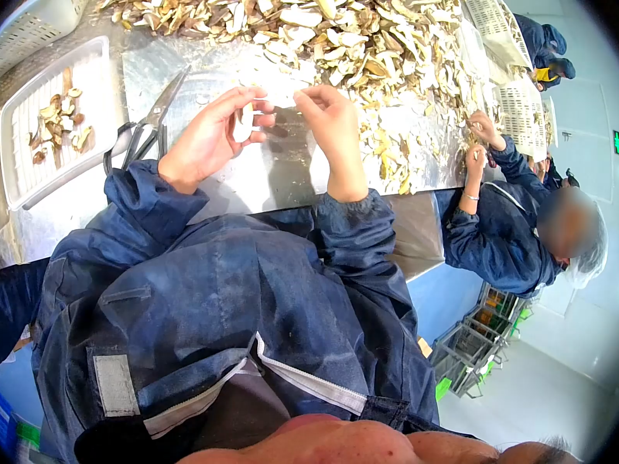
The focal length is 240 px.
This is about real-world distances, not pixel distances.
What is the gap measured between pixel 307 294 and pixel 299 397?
84 mm

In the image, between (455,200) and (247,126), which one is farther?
(455,200)

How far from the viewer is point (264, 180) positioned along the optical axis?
0.362 metres

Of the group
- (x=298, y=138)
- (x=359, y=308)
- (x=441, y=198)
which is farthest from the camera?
(x=441, y=198)

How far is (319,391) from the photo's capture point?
0.447 feet

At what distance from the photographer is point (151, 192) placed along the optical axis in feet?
0.661

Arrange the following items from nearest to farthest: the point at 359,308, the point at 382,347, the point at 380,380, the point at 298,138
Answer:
the point at 380,380
the point at 382,347
the point at 359,308
the point at 298,138

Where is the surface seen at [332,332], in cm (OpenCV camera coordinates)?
(1.9, 8.0, 17.7)

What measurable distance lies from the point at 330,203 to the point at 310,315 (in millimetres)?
198

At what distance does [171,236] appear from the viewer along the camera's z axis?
26.4cm

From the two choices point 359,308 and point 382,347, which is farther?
point 359,308

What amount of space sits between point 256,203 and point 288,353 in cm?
25.7

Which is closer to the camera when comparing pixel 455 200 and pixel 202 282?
pixel 202 282

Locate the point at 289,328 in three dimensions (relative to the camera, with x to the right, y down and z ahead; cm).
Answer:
(-1.5, 7.4, 17.2)

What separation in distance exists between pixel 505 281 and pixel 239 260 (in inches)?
29.91

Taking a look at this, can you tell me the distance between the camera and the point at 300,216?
18.75 inches

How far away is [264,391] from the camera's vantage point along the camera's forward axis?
0.143 metres

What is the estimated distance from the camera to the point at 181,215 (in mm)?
249

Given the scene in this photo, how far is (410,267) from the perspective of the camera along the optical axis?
78.6cm

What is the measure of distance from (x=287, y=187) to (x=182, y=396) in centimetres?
33.8

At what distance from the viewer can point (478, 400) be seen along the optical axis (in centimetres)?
175.7

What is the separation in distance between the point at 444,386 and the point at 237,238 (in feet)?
9.723

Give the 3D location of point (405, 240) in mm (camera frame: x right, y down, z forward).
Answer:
(385, 35, 900)
